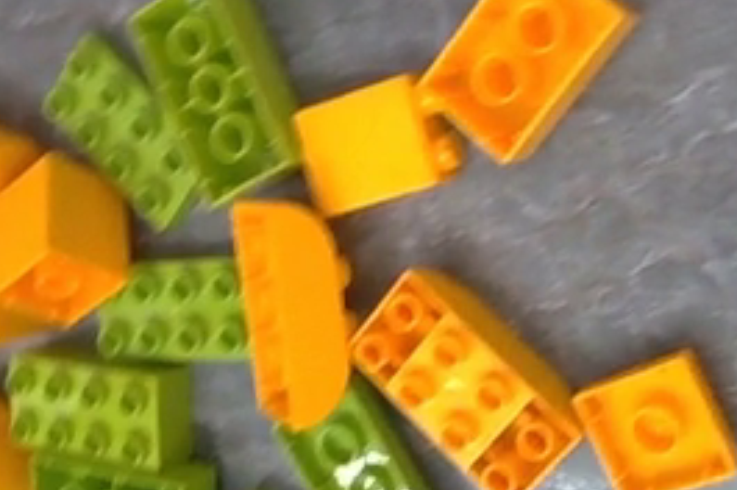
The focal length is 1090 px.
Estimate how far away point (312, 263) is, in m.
0.304
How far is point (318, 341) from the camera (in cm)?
30.4
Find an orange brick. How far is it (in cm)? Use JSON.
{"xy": [657, 430], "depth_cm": 27.9}
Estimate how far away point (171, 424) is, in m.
0.350
